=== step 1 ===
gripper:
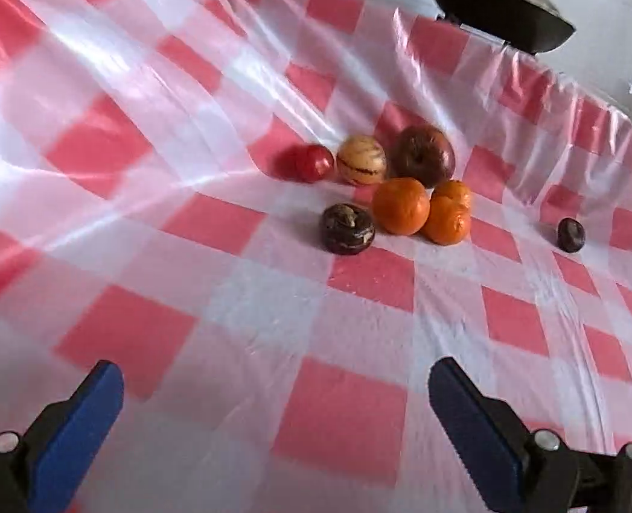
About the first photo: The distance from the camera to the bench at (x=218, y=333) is 18 cm.
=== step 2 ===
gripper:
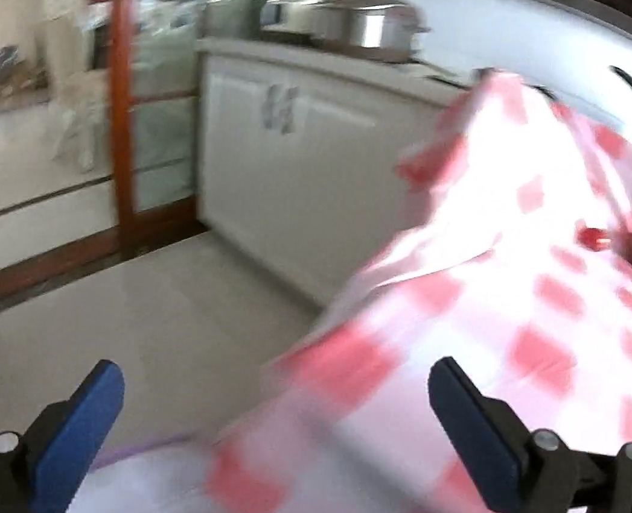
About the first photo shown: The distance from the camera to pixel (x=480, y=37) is 30 cm.
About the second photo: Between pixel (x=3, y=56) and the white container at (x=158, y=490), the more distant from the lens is pixel (x=3, y=56).
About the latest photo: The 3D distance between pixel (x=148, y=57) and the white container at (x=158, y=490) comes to 131 cm.
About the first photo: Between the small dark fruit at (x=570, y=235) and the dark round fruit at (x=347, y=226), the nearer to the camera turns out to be the dark round fruit.
